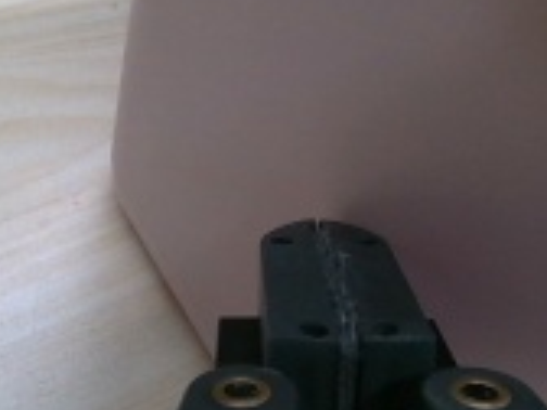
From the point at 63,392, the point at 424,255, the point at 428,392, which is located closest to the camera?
the point at 428,392

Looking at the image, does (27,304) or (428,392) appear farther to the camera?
(27,304)

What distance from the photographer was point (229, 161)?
133mm

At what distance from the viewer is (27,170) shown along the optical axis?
0.609 feet

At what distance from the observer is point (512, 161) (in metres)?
0.080

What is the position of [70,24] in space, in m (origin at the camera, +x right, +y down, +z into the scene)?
(-0.064, -0.056, 0.223)

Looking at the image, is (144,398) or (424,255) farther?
(144,398)

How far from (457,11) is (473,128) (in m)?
0.013

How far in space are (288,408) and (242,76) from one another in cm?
6.4

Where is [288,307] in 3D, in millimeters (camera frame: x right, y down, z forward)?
(2, 12, 84)

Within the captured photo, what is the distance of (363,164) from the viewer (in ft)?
0.319

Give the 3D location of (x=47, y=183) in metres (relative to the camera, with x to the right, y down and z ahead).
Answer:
(-0.059, -0.005, 0.185)

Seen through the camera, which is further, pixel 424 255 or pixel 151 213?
pixel 151 213

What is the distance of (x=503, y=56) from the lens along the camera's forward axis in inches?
3.04

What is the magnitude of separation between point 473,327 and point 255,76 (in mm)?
51

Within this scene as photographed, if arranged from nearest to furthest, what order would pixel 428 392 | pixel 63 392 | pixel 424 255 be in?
pixel 428 392, pixel 424 255, pixel 63 392

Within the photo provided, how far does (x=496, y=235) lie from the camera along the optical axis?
0.276 ft

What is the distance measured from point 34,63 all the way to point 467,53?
0.160 metres

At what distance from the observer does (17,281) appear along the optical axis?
0.545ft

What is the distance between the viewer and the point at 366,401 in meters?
0.079

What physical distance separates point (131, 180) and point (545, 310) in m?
0.116

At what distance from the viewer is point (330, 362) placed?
0.078m
